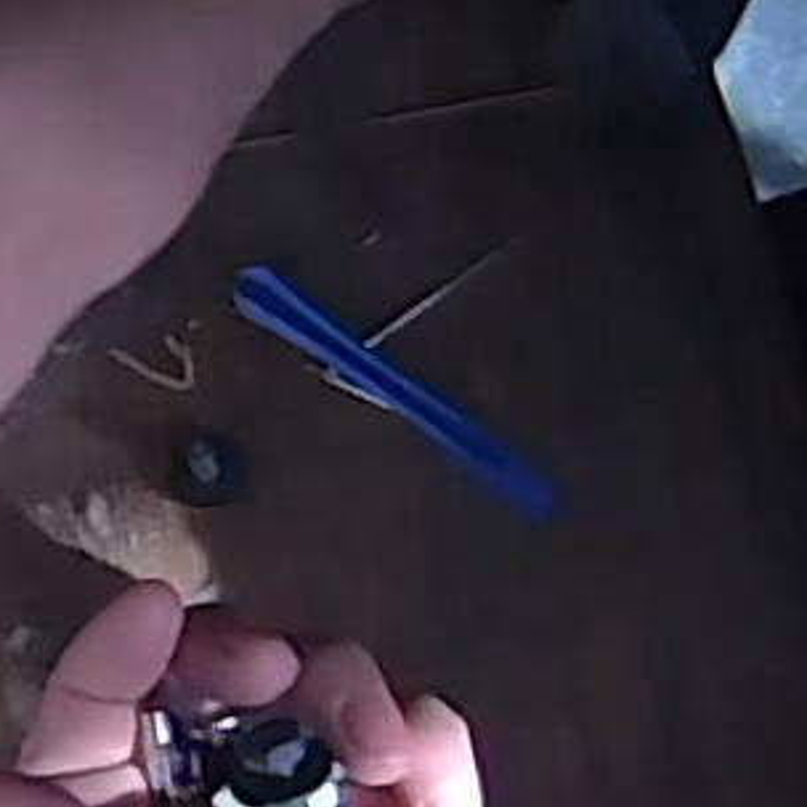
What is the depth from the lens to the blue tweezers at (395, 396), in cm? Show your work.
Opposite edges: (235, 277), (553, 504)
Actual span across the line of sight: about 8.4 cm
Span in pixels = sqrt((553 - 235)^2 + (504 - 277)^2) = 391 px
Focal length: about 1600 px
Depth = focal length * actual span / span in pixels = 1600 * 8.4 / 391 = 34.4 cm
